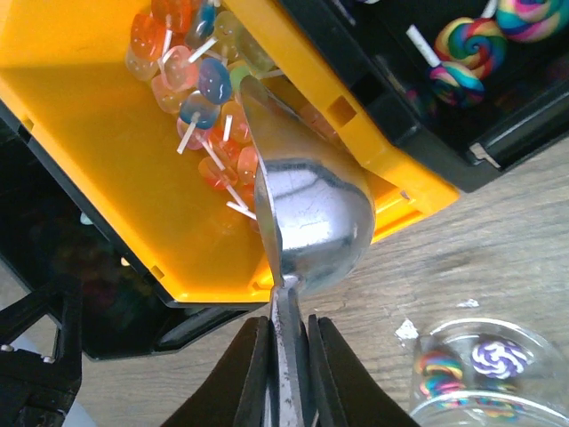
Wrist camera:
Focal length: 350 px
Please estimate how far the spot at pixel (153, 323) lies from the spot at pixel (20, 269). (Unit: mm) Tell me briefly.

About 96 mm apart.

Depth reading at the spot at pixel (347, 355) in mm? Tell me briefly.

About 68 mm from the camera.

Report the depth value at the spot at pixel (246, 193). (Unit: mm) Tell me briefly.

Its depth is about 199 mm.

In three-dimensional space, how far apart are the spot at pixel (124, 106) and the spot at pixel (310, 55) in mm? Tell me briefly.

Around 125 mm.

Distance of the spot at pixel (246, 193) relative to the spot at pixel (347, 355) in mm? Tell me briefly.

The distance is about 141 mm.

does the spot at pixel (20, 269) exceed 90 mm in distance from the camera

Yes

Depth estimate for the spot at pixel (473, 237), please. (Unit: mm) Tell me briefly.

176 mm from the camera.

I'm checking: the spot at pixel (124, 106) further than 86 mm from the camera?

Yes

